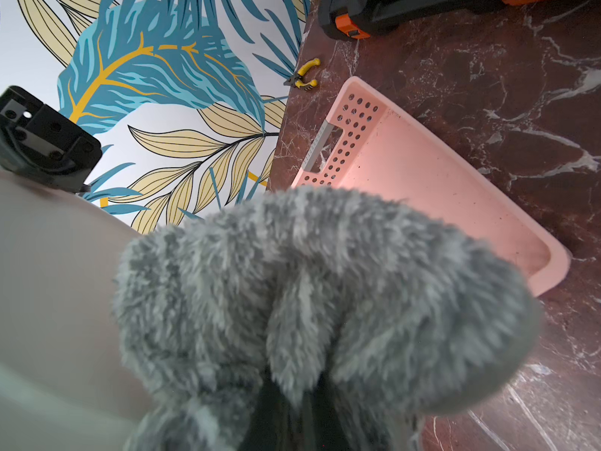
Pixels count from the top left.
Input: Not the pixel distance, the real one: how far is the spot at (255,396) from the spot at (9,98)? Report lengths in meters. Answer in JSON.
Output: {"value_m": 0.269}
Input: Estimate the distance between the camera and the spot at (242,72). Report lengths in meters. Answer in JSON.
Output: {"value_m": 0.637}
Input: Of the spot at (255,396) and the spot at (374,167), which lies nearer to the camera? Answer in JSON.
Output: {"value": "spot at (255,396)"}
Input: Please determine how far apart the spot at (374,167) and the spot at (242,72) are. Report lengths in meters. Answer in JSON.
Output: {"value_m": 0.451}
